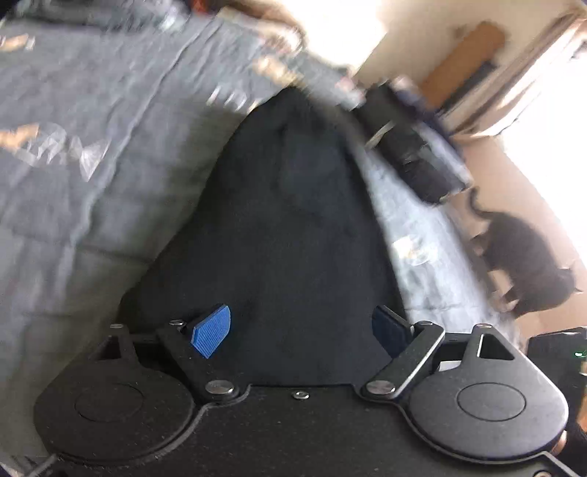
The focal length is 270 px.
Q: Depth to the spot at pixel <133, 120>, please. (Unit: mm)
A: 238
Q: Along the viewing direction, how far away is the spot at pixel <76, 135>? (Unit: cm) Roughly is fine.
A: 18
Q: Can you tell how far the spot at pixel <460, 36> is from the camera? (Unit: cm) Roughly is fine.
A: 148
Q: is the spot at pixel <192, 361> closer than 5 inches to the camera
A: Yep
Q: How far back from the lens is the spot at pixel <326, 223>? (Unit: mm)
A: 285
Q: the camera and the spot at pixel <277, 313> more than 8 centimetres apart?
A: Yep
